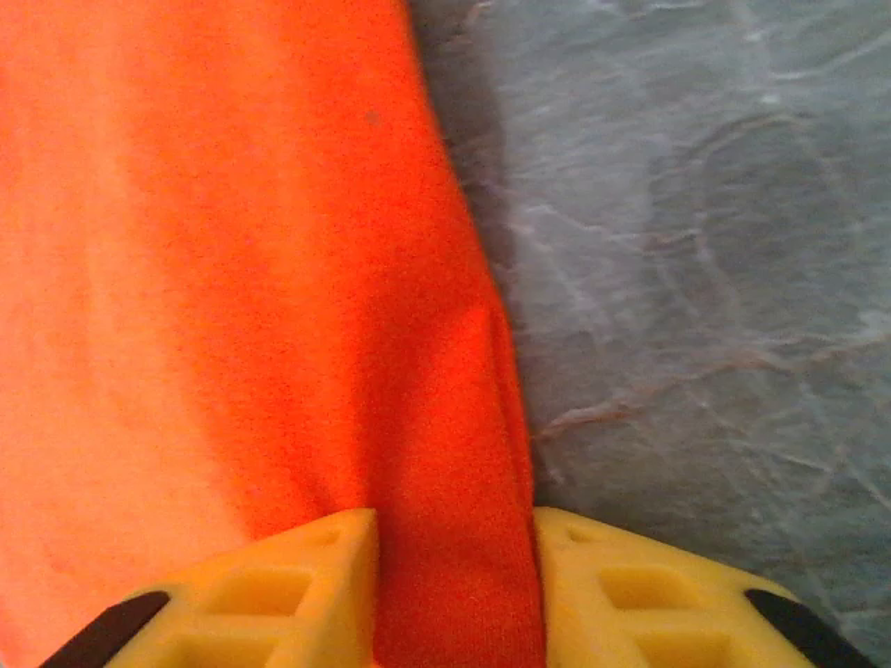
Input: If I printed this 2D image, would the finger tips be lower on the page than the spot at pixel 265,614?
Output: no
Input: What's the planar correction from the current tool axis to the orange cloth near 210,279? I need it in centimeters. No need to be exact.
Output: left: 5 cm, then up: 4 cm
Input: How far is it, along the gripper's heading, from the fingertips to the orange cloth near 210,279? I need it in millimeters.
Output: 28 mm
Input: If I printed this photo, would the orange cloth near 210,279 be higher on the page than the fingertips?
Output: yes
